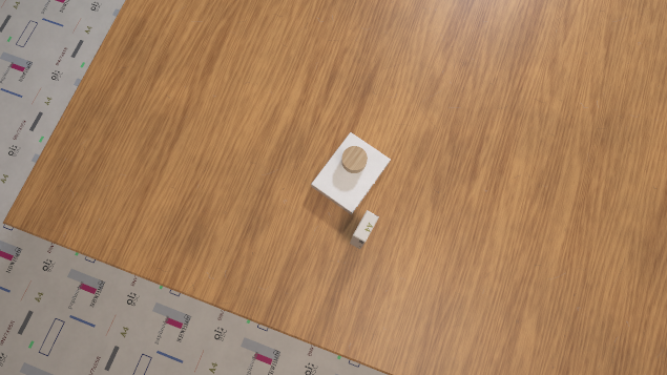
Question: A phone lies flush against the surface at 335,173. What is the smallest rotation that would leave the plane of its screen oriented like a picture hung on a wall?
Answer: 90°

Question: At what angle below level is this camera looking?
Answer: 76°

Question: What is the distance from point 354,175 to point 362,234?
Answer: 7.9 centimetres

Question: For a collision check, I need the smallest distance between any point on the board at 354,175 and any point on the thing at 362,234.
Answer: 1.2 centimetres

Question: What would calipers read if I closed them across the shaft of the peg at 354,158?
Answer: 2.3 centimetres

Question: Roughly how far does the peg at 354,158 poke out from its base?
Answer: 1.1 centimetres

